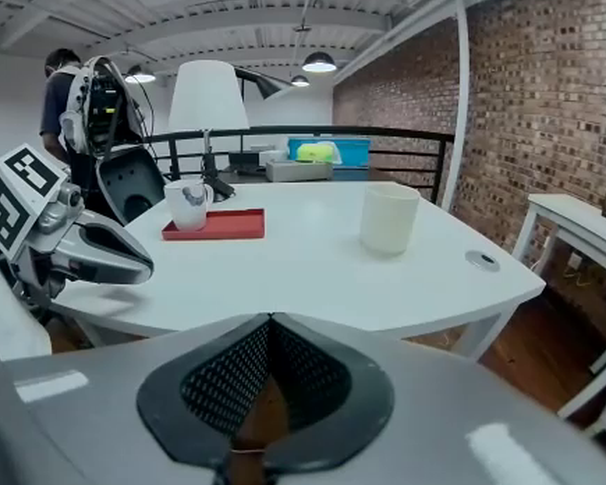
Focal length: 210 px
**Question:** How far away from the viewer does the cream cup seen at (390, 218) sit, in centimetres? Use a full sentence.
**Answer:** Looking through the camera, the cream cup seen at (390, 218) is about 31.1 centimetres away.

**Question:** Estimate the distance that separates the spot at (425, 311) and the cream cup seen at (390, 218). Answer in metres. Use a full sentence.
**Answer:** The vector from the spot at (425, 311) to the cream cup seen at (390, 218) has a length of 0.139 metres.

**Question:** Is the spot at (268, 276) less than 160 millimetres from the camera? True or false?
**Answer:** False

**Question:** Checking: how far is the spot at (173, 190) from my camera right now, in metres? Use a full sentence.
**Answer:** In camera coordinates, the spot at (173, 190) has a depth of 0.316 metres.

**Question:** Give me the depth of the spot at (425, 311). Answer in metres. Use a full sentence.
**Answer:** The spot at (425, 311) has a depth from the camera of 0.239 metres.

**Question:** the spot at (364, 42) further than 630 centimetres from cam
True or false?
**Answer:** False

